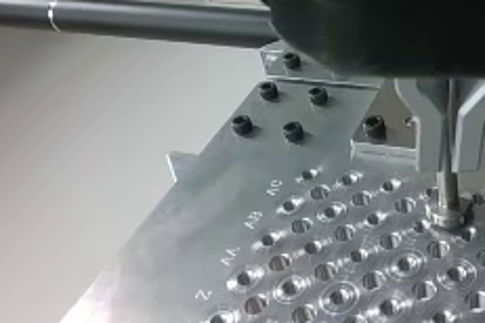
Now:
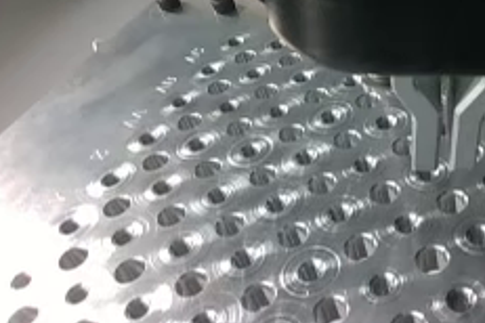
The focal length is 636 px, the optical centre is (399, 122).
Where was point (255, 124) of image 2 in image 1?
[339, 268]
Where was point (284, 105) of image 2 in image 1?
[363, 250]
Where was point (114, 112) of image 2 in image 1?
[210, 248]
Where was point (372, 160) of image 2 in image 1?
[449, 314]
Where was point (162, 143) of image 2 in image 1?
[259, 285]
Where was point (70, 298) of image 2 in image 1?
out of view
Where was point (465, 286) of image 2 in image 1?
out of view
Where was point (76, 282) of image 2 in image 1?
out of view
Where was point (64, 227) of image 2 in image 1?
out of view
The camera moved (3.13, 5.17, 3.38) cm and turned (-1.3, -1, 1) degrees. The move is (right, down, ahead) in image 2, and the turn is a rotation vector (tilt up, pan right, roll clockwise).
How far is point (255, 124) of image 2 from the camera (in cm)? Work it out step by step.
Same point in image 1: (339, 268)
Lens distortion: small
Without the rotation = (339, 268) rotated by (1.3, 1, -1) degrees = (353, 254)
Shift in y = 254 - 124 = 130 px
Pixels from centre = 254 - 122 = 132 px
Depth = (focal length * move down - pixels from centre * move ahead) / shift = (636 * 5.17 - 132 * 3.38) / 130 = (3288.12 - 446.16) / 130 = 2841.96 / 130 = 21.9 cm
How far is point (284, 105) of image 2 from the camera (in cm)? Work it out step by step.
Same point in image 1: (363, 250)
Lens distortion: small
Without the rotation = (363, 250) rotated by (1.3, 1, -1) degrees = (376, 235)
Shift in y = 235 - 105 = 130 px
Pixels from centre = 235 - 122 = 113 px
Depth = (focal length * move down - pixels from centre * move ahead) / shift = (636 * 5.17 - 113 * 3.38) / 130 = (3288.12 - 381.94) / 130 = 2906.18 / 130 = 22.4 cm
